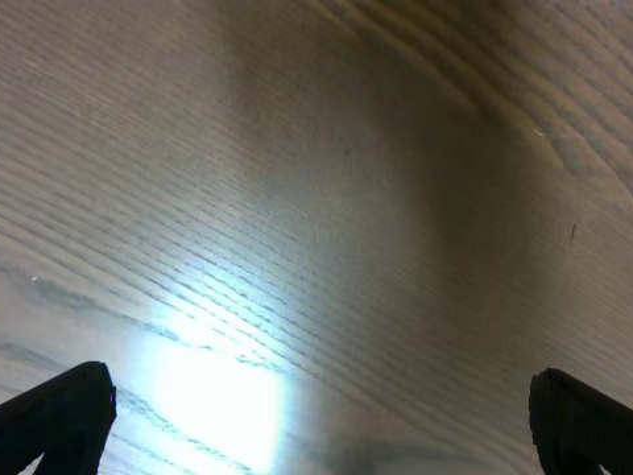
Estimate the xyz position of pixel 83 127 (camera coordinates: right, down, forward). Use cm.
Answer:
(-11.7, -5.6, 21.7)

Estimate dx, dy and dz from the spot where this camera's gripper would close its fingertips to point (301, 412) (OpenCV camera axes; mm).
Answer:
(-10, 71, 161)

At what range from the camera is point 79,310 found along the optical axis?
0.767 ft

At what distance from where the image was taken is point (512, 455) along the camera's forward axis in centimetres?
27.5

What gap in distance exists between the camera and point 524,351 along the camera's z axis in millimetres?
262

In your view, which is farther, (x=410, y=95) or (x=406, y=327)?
(x=406, y=327)

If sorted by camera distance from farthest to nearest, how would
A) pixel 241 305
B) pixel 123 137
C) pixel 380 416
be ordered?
pixel 380 416 → pixel 241 305 → pixel 123 137

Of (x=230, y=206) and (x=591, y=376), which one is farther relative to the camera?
(x=591, y=376)

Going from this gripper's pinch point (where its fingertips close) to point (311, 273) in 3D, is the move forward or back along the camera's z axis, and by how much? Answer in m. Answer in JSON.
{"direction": "forward", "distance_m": 0.146}

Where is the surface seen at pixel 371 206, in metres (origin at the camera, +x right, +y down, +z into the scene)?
(0.030, -0.017, 0.237)

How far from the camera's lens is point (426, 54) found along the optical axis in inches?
8.85

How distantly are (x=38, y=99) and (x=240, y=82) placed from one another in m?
0.100

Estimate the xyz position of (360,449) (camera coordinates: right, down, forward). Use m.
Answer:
(0.028, 0.132, 0.265)

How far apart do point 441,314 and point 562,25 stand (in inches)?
6.81

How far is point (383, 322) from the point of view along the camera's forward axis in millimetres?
250

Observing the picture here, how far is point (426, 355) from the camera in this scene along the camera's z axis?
25.7 centimetres

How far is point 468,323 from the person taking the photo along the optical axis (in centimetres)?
25.5

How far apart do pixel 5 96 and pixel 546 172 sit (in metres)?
0.288

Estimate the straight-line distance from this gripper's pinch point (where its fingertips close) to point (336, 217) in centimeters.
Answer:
14.9

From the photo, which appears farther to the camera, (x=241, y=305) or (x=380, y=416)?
(x=380, y=416)

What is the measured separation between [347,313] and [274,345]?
46 mm

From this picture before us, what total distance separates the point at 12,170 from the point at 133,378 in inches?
5.00

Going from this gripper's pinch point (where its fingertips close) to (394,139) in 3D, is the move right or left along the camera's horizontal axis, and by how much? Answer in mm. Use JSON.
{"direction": "right", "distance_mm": 42}

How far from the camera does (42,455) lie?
0.079m

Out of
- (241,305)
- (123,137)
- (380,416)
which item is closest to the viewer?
(123,137)

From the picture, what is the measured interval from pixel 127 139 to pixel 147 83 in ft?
0.097

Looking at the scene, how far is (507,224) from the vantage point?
0.246m
